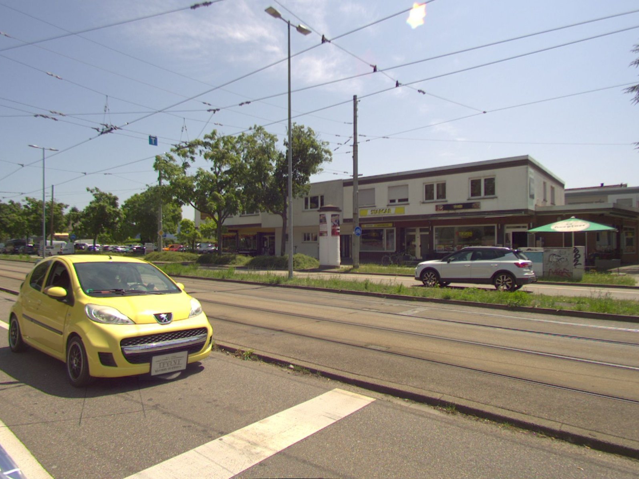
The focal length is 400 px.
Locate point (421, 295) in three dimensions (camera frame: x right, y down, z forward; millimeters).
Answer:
(2858, 1539, 11368)

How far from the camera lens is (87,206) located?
2146 inches

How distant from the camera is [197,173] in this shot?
100 feet

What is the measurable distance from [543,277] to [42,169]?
39200mm

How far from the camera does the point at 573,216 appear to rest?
88.2 feet

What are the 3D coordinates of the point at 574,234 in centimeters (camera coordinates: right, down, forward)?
(1441, -31, 2354)

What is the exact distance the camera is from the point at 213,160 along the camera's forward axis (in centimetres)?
3277

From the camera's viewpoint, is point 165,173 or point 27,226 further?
point 27,226

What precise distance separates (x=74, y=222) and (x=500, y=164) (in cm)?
5233

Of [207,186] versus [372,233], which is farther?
[372,233]

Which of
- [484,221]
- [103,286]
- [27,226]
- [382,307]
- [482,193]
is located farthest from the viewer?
[27,226]

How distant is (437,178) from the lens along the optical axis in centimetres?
2908

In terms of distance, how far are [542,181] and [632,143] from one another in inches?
326

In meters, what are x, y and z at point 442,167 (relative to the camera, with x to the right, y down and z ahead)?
(8.69, -4.96, 28.82)

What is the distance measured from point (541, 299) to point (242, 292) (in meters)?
8.72

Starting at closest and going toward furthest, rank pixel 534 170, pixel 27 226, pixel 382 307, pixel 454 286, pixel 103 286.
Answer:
1. pixel 103 286
2. pixel 382 307
3. pixel 454 286
4. pixel 534 170
5. pixel 27 226

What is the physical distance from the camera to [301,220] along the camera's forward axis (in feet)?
121

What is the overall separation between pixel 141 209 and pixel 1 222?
4389 cm

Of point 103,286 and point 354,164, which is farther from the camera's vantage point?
point 354,164

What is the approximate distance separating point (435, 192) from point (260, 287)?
1872 cm

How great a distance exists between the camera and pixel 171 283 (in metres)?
5.65

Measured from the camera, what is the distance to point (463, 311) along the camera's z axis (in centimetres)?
974

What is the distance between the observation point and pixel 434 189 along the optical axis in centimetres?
2933
